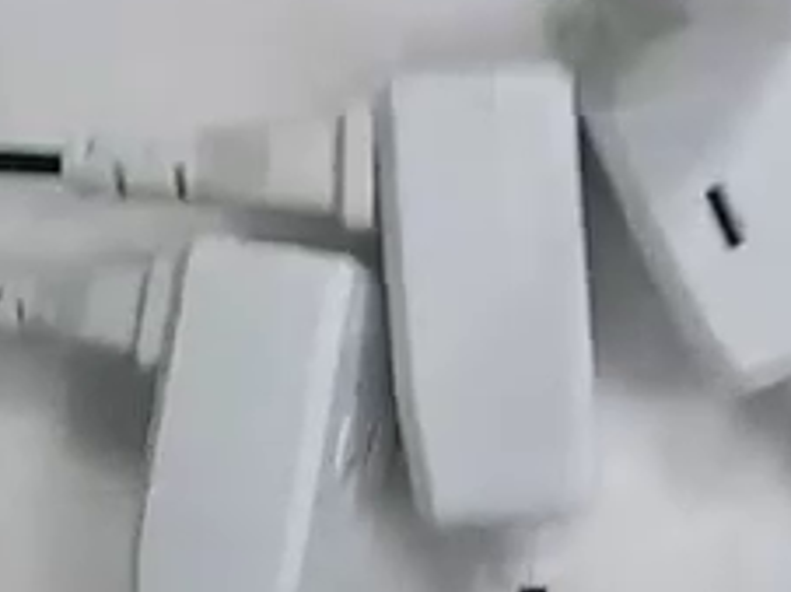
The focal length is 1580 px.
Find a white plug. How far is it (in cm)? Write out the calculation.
Pixel: (271, 429)
Edge pixels: (148, 477), (367, 508)
Apparent size = sqrt((367 - 148)**2 + (508 - 477)**2) = 221 px
Actual size ~ 2.4 cm
Depth = focal length * actual size / apparent size = 1580 * 2.4 / 221 = 17.2 cm
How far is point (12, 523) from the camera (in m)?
0.21
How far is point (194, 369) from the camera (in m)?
0.17
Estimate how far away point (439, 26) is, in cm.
19.2
